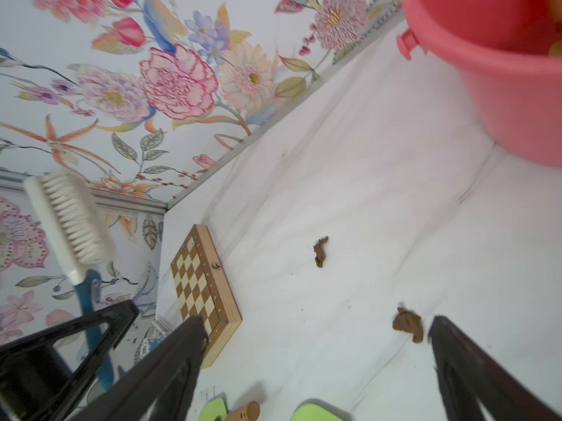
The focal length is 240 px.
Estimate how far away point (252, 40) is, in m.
0.409
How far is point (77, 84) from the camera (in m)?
0.416
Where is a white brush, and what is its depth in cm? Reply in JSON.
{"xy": [64, 203], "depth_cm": 20.0}
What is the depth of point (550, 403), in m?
0.192
